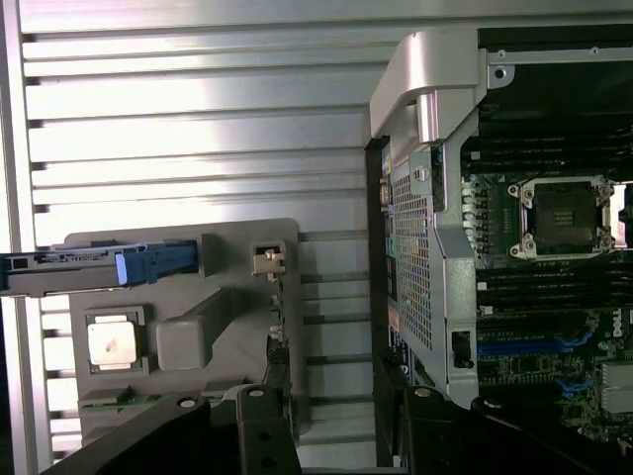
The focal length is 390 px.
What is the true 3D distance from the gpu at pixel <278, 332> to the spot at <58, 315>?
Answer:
233 mm
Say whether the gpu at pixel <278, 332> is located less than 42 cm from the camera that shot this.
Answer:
yes
